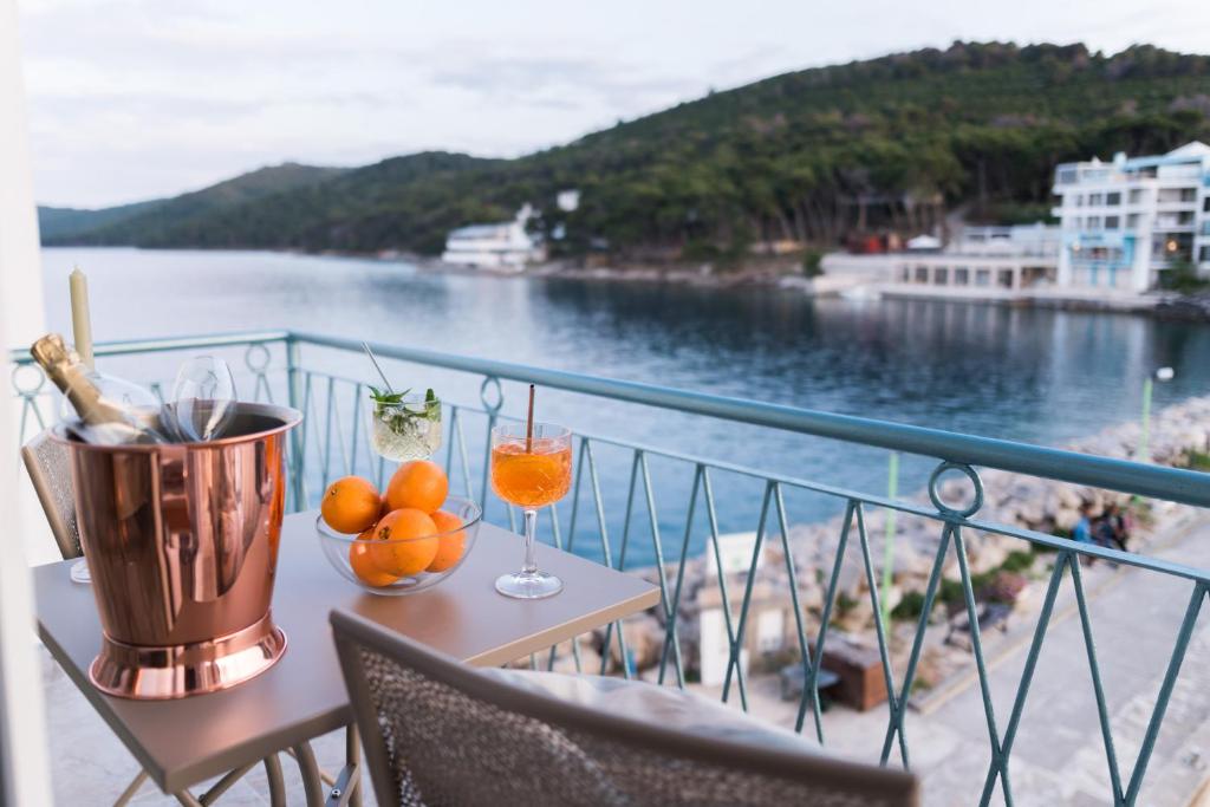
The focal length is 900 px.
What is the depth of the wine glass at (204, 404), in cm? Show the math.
Edge pixels: (199, 356), (199, 442)
Physical size ≈ 9.6 cm
Apparent size = 442 - 356 = 86 px
Distance from the camera = focal length × physical size / apparent size = 900 × 9.6 / 86 = 100.5 cm
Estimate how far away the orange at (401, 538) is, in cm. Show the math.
Edge pixels: (405, 508), (405, 577)
Physical size ≈ 8.8 cm
Apparent size = 577 - 508 = 69 px
Distance from the camera = focal length × physical size / apparent size = 900 × 8.8 / 69 = 114.8 cm
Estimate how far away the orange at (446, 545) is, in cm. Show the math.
Edge pixels: (447, 511), (443, 572)
Physical size ≈ 8.1 cm
Apparent size = √((447 - 443)² + (572 - 511)²) = 61 px
Distance from the camera = focal length × physical size / apparent size = 900 × 8.1 / 61 = 119.5 cm
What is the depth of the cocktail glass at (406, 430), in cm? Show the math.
Edge pixels: (406, 391), (406, 462)
Physical size ≈ 11.4 cm
Apparent size = 462 - 391 = 71 px
Distance from the camera = focal length × physical size / apparent size = 900 × 11.4 / 71 = 144.5 cm
